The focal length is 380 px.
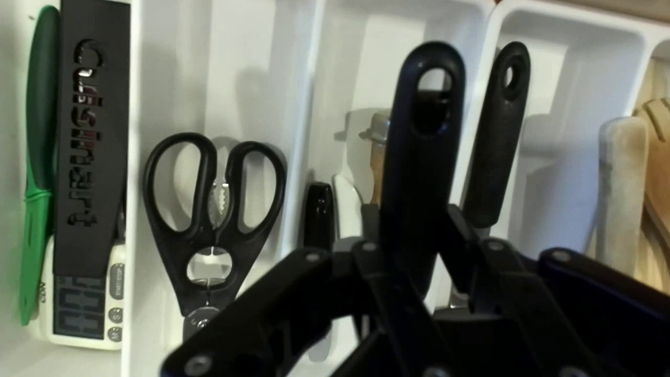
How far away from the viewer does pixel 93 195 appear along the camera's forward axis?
0.256m

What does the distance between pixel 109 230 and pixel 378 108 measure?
0.657ft

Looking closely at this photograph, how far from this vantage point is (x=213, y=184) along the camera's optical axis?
0.252m

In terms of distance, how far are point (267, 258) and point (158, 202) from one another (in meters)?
0.082

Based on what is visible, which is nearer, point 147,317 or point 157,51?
point 157,51

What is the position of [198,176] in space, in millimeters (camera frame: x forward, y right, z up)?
(246, -89, 9)

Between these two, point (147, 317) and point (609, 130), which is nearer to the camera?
point (609, 130)

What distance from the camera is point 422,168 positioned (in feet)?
0.455

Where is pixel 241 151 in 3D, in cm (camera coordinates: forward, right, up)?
(25.1, -6.2, 2.5)

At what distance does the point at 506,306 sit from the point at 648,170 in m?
0.216

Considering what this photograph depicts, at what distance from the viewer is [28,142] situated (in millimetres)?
247

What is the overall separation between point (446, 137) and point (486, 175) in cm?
12.8

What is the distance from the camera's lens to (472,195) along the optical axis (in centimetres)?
25.2

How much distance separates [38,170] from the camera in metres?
0.249

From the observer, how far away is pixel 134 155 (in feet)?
0.739

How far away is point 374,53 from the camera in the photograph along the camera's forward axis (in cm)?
25.5

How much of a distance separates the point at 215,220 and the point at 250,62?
0.107 meters

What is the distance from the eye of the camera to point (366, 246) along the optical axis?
126 mm

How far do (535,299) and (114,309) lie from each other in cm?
27.6

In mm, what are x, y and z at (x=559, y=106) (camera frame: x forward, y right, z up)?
(258, 150, 56)

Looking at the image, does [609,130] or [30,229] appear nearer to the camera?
[609,130]
